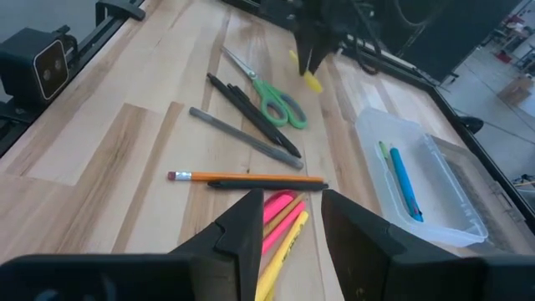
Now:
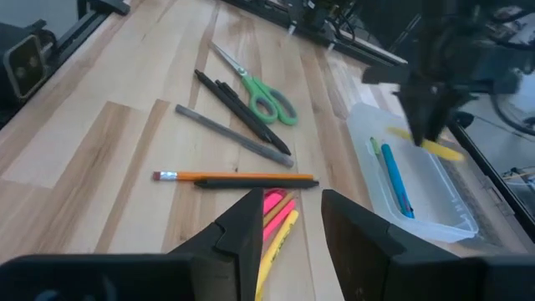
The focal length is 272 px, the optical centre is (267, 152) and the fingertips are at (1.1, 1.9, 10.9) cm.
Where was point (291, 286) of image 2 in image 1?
[302, 285]
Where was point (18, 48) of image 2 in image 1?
[45, 52]
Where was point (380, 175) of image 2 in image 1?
[389, 178]
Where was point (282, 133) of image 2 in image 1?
[293, 136]
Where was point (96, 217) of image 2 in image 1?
[114, 215]
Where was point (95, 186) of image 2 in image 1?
[114, 185]
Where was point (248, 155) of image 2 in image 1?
[259, 157]
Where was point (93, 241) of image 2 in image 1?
[111, 238]
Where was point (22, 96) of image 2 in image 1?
[47, 98]
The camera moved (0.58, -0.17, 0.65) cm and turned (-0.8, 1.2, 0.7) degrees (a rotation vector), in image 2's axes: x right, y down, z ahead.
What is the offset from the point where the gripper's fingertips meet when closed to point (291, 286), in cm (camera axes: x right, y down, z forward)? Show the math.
Match in image 1: (302, 285)
Lens distortion: small
Without the rotation = (302, 285) rotated by (0.8, -1.2, -0.7) degrees = (298, 280)
Disparity in x = 298 − 291 = 7 px, too small to triangulate
Depth by eye ≈ 22.8 cm
Right of the camera = (x − centre x) × depth / focal length = (291 − 267) × 22.8 / 272 = 2.0 cm
Down from the camera = (y − centre y) × depth / focal length = (286 − 152) × 22.8 / 272 = 11.2 cm
Offset = (right, down, depth) − fingertips = (2.0, 11.2, 22.8) − (1.1, 1.9, 10.9) = (0.9, 9.3, 11.9) cm
Between the fingers? no
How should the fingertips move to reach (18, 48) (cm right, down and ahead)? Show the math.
Match in image 1: (45, 52)
Lens distortion: small
Without the rotation = (45, 52) rotated by (0.8, -1.2, -0.7) degrees = (33, 49)
Disparity in x = 33 − 18 = 15 px
Pixels from centre = 33 − 267 = -234 px
Depth = (focal length × move right − pixels from centre × move ahead) / disparity = (272 × 0.58 − (-234) × 0.65) / 15 = (157.76 − (-152.1)) / 15 = 309.86 / 15 = 20.7 cm
Right of the camera ≈ -19.1 cm
Down from the camera ≈ -8.1 cm
Offset = (right, down, depth) − fingertips = (-19.1, -8.1, 20.7) − (1.1, 1.9, 10.9) = (-20.2, -10.0, 9.8) cm
Between the fingers? no
